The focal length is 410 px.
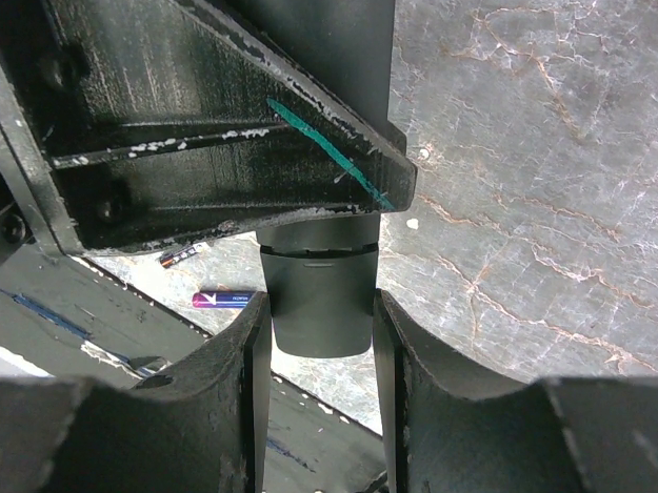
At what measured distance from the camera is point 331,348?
152 mm

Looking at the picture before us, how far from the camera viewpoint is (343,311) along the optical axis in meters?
0.144

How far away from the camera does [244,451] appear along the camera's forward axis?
3.28 inches

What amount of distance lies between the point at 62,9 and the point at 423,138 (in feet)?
0.588

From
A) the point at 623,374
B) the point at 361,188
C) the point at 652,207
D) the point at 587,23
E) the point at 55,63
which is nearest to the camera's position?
the point at 55,63

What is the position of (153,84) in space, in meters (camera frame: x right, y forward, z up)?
(-0.037, 0.085, 0.034)

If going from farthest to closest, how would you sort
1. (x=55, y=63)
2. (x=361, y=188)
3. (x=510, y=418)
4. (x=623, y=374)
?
1. (x=623, y=374)
2. (x=361, y=188)
3. (x=55, y=63)
4. (x=510, y=418)

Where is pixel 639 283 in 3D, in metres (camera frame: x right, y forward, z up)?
(0.182, 0.238, -0.022)

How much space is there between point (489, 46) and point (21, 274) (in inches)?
13.35

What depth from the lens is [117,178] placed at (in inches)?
3.81

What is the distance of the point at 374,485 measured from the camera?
12.86 inches

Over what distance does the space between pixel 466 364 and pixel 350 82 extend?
0.066 m

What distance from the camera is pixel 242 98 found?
0.289 ft

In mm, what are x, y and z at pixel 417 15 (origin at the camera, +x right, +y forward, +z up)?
(44, 201, 114)

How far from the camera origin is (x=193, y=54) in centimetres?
8.2

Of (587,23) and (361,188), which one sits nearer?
(361,188)

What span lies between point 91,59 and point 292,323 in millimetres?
98

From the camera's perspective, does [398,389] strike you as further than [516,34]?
No

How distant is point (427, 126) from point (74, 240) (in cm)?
18.2

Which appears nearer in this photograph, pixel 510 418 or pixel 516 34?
pixel 510 418

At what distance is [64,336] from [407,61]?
1.016 feet

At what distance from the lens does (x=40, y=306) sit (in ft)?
1.000

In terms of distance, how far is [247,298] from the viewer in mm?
271
